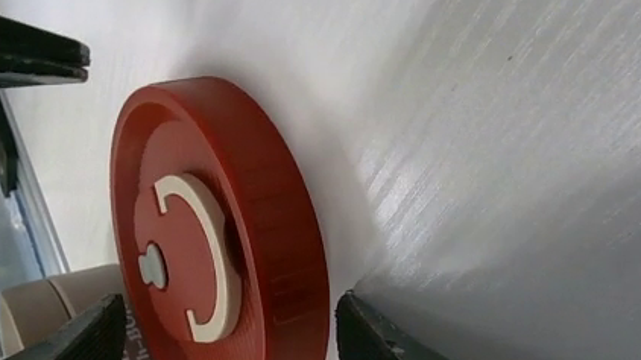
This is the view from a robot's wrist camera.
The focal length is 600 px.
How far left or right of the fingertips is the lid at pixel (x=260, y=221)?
Right 8 mm
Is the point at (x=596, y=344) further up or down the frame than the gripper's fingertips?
Down
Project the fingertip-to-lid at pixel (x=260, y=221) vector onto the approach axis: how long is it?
14 mm
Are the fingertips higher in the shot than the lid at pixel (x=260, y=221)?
No
